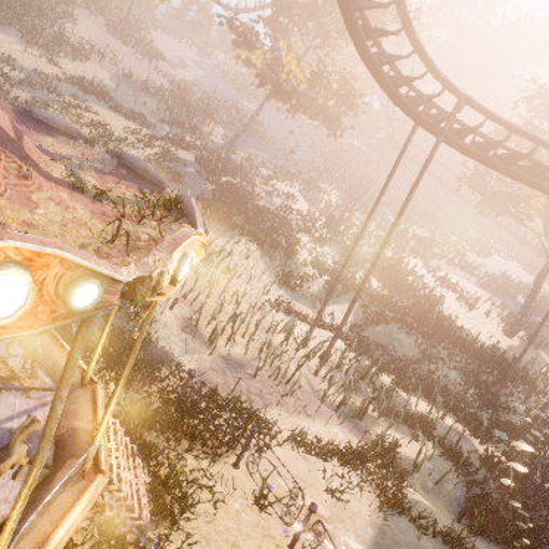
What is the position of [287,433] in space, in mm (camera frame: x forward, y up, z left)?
(12343, -4100, -323)

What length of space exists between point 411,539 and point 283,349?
6.49 meters

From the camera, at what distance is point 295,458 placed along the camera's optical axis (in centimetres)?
1130

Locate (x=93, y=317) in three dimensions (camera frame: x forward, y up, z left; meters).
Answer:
(3.72, -0.34, 1.45)

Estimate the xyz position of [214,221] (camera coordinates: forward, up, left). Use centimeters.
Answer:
(2442, 280, 318)

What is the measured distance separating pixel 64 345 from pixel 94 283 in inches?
230

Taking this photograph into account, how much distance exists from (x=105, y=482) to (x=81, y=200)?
379 centimetres

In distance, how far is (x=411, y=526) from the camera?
35.9ft

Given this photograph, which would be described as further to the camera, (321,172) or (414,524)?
(321,172)

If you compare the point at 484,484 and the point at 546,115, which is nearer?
the point at 484,484

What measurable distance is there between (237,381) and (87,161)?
24.1ft

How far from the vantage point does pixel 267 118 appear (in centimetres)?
5523

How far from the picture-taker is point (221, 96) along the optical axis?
5215 centimetres

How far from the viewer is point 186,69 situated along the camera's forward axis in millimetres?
52715

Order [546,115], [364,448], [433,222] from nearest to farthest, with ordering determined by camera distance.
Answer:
[364,448] → [546,115] → [433,222]

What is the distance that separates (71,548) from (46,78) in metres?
31.2

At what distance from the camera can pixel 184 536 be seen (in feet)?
26.1

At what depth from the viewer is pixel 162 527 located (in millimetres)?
7935

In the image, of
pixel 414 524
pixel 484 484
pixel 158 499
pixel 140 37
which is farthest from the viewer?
pixel 140 37

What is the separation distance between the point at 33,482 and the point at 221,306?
11.2 meters

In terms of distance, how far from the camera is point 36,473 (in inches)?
162

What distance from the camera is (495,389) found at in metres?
22.3
